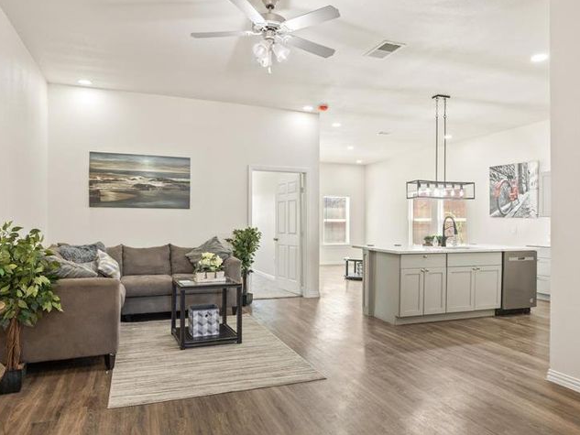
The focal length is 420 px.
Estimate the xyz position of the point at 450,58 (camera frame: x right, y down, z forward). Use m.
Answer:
(1.73, -1.72, 4.58)

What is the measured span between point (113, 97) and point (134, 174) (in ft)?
3.61

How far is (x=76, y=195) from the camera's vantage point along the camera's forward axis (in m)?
5.61

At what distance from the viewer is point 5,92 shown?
12.1ft

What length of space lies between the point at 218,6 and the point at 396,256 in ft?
10.6

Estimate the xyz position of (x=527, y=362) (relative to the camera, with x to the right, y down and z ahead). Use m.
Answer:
(2.09, 1.28, 3.68)

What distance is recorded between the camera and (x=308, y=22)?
3.20m

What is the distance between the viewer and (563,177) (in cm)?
319

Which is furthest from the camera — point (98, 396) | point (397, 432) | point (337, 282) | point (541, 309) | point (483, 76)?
point (337, 282)

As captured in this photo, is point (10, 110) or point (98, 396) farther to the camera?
point (10, 110)

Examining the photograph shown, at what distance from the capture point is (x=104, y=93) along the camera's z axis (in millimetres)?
5782

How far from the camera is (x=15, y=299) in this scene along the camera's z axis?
284 centimetres

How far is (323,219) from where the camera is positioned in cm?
1183

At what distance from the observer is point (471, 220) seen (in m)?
8.64

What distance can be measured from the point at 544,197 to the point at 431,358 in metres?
4.66

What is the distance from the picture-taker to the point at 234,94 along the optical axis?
5.96m

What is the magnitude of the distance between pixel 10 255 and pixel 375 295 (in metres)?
4.04

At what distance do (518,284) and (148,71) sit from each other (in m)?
5.50

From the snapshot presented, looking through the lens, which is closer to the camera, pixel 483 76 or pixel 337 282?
pixel 483 76

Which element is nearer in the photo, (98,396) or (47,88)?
(98,396)

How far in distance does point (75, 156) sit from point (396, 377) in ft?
16.0

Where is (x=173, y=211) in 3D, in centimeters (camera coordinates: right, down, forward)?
(-169, -9, 603)

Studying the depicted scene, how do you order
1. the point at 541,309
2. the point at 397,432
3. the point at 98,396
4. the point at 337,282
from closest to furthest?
the point at 397,432 < the point at 98,396 < the point at 541,309 < the point at 337,282
